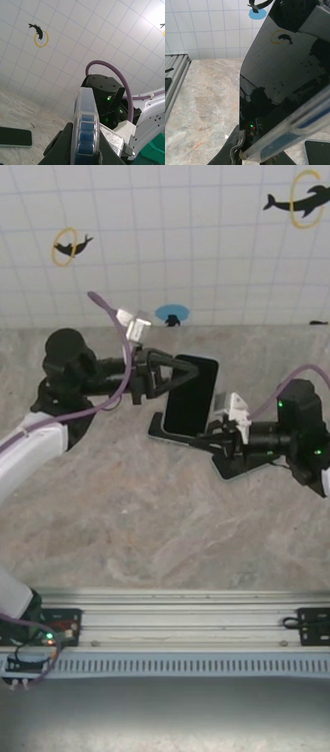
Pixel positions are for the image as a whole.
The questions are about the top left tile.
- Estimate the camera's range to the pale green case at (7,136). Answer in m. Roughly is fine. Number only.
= 0.44
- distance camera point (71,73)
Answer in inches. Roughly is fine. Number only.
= 28
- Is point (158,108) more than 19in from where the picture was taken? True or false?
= false
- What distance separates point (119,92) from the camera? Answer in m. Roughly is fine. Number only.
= 0.25
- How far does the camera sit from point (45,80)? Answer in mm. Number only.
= 716
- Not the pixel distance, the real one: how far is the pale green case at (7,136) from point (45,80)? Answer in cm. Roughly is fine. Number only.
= 34
